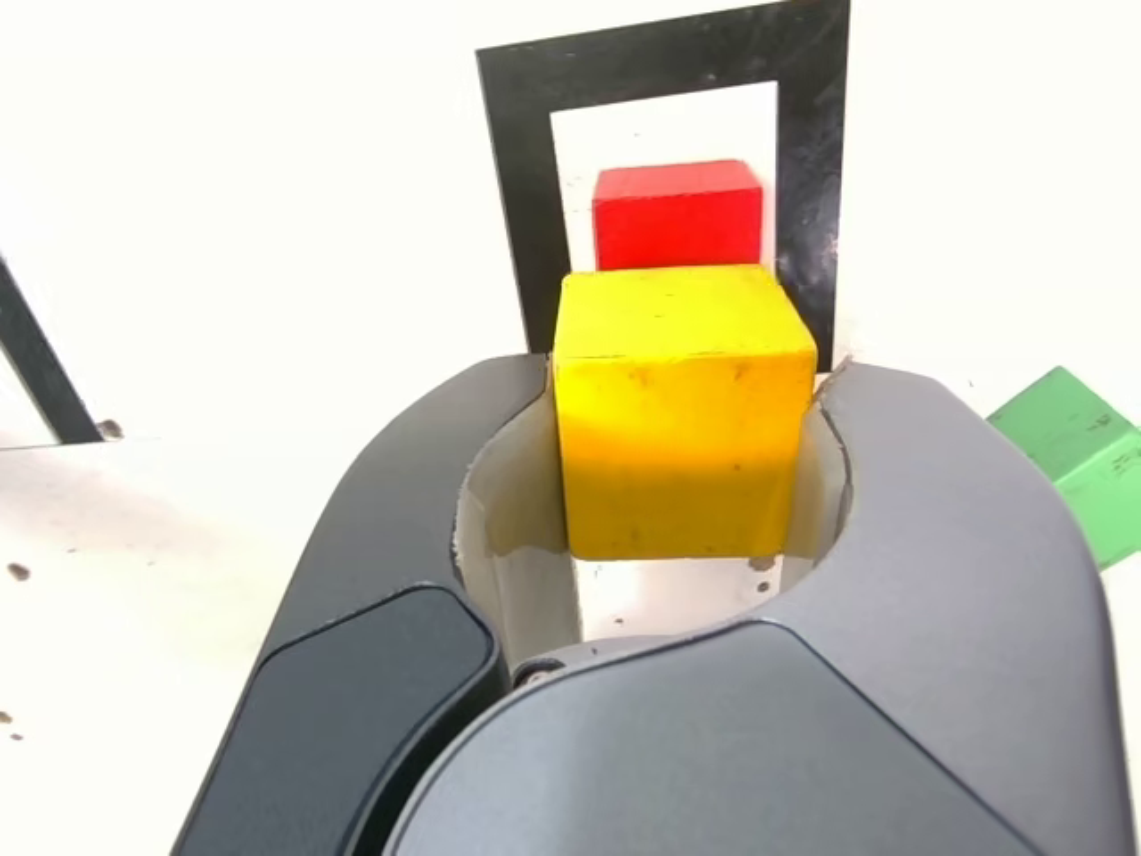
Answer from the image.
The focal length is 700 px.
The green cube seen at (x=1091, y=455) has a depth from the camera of 0.190 m.
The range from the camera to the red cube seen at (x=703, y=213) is 0.164 m.
